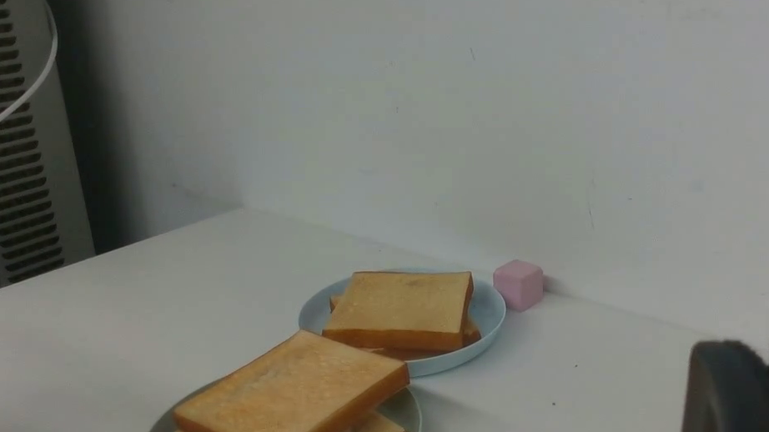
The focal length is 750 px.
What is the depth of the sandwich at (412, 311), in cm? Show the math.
Actual span ≈ 11.6 cm
Edges: (333, 311), (467, 311)
Apparent span = 467 - 333 = 134 px
Distance = focal length * actual span / apparent span = 750 * 11.6 / 134 = 64.9 cm
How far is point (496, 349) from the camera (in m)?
0.65
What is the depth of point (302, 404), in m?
0.50
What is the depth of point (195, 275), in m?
0.83
